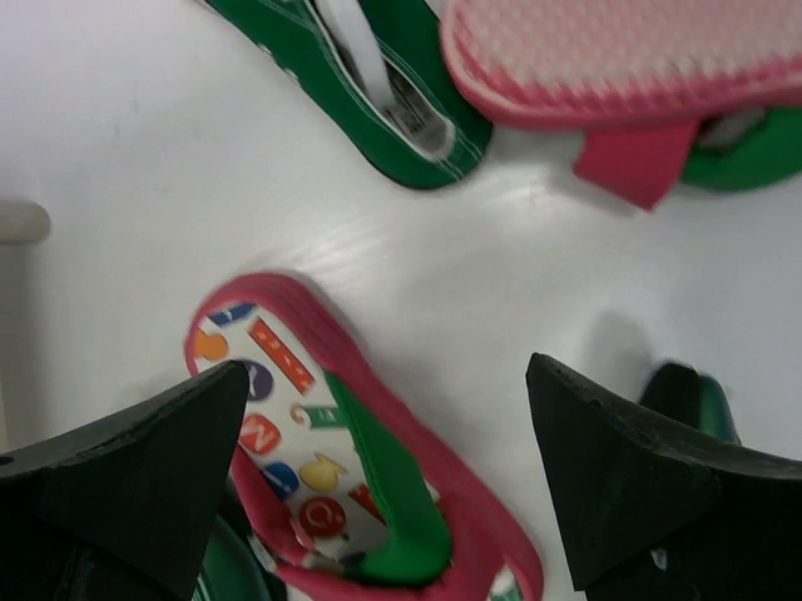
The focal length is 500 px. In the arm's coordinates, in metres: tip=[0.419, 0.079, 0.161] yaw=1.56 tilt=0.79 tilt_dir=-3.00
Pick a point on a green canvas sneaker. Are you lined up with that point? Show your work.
Green canvas sneaker: pixel (366, 59)
Where the gripper would land, going straight down: (429, 317)
Offset right in the picture: about -0.019 m
Offset up in the picture: about 0.115 m
Picture right, in the arm's axes = (cos(yaw), sin(yaw)) = (cos(1.56), sin(1.56)) = (0.011, 1.000)
Picture up, in the arm's axes = (-sin(yaw), cos(yaw)) = (-1.000, 0.011)
Move = offset right * picture right + offset up * picture up = -0.019 * (0.011, 1.000) + 0.115 * (-1.000, 0.011) = (-0.115, -0.018) m
Target = tip + move = (0.419, 0.079) + (-0.115, -0.018) = (0.304, 0.061) m
Distance to move = sqrt((-0.115)^2 + (-0.018)^2) = 0.116 m
Lined up (within 0.02 m)? 0.116 >= 0.02, so no
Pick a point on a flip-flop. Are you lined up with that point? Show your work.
Flip-flop: pixel (335, 457)
Where the gripper would land, going straight down: (429, 317)
Offset right in the picture: about -0.047 m
Offset up in the picture: about -0.072 m
Picture right, in the arm's axes = (cos(yaw), sin(yaw)) = (cos(1.56), sin(1.56)) = (0.011, 1.000)
Picture up, in the arm's axes = (-sin(yaw), cos(yaw)) = (-1.000, 0.011)
Move = offset right * picture right + offset up * picture up = -0.047 * (0.011, 1.000) + (-0.072) * (-1.000, 0.011) = (0.071, -0.048) m
Target = tip + move = (0.419, 0.079) + (0.071, -0.048) = (0.490, 0.031) m
Distance to move = sqrt(0.071^2 + (-0.048)^2) = 0.086 m
Lined up (within 0.02 m)? 0.086 >= 0.02, so no
